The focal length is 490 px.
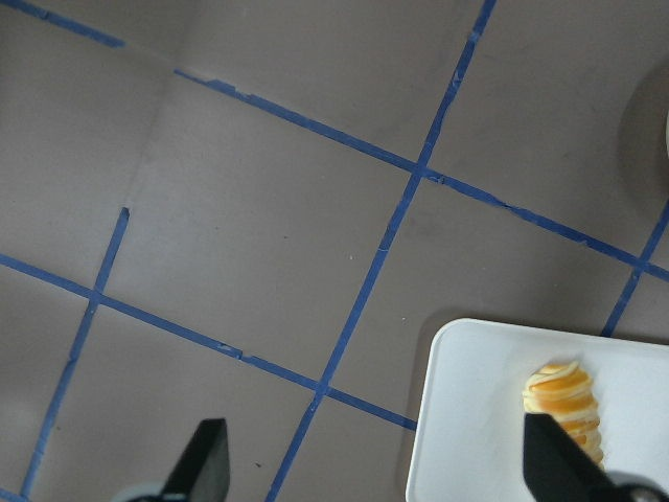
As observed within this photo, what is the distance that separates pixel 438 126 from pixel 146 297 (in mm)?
317

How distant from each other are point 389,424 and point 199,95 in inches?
14.15

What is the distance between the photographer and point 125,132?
1.459 ft

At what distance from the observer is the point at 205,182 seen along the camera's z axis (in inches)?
17.70

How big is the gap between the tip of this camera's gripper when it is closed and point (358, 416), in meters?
0.34

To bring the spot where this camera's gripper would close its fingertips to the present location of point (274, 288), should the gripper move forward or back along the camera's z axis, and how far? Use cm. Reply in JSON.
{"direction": "forward", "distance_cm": 30.3}

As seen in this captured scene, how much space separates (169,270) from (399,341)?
0.23 meters

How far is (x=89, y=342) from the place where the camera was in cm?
47.5

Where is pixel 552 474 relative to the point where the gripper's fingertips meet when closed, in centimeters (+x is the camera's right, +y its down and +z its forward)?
(4.4, 0.0, -3.5)

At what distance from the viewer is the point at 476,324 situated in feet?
1.51

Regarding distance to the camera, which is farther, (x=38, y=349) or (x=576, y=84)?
(x=38, y=349)

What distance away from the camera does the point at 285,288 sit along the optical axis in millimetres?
462

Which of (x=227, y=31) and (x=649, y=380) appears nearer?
(x=227, y=31)

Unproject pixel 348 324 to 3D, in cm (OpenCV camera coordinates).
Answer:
(1.1, 7.1, 46.6)

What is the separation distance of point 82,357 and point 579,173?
19.84 inches

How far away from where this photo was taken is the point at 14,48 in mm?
437

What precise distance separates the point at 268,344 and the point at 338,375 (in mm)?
75

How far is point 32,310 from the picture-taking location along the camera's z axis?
18.57 inches

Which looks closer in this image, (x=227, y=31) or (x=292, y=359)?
(x=227, y=31)

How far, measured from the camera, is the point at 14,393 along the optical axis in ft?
1.59

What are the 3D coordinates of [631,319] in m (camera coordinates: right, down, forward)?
(0.280, 0.065, 0.460)

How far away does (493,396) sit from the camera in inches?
18.52

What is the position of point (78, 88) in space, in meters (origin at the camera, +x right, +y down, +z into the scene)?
(-0.234, -0.148, 0.440)

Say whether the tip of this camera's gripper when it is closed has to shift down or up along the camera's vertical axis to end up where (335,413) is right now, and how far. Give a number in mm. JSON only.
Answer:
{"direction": "down", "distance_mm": 102}

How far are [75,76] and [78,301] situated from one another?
8.24 inches
